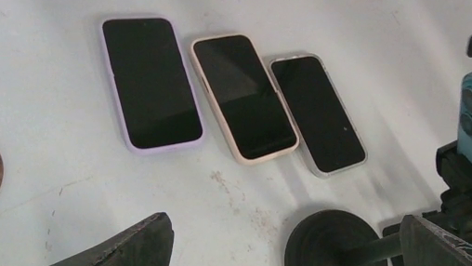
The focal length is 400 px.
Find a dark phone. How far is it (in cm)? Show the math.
Position in the image: (334, 145)
Edges: (295, 58), (343, 167)
Size in pixels = sqrt((343 - 295)^2 + (167 - 58)^2) = 119 px
Real size: about 14.4 cm
Depth = focal length * real size / size in pixels = 400 * 14.4 / 119 = 48.4 cm
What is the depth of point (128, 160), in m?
0.372
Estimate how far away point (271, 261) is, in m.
0.390
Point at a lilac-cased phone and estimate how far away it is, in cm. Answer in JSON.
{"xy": [142, 152], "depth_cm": 37.2}
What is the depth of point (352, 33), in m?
0.541
